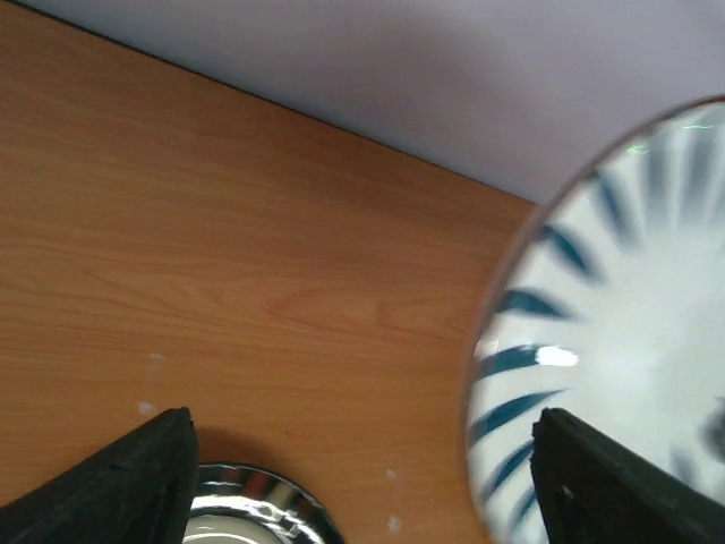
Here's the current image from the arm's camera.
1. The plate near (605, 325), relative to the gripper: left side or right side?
Right
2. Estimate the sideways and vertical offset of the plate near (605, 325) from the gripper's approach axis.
Right: 9.5 centimetres, down: 2.0 centimetres
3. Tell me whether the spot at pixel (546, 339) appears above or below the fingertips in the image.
Above
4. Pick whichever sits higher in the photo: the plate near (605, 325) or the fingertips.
The plate near (605, 325)
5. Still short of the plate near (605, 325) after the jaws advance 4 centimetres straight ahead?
Yes
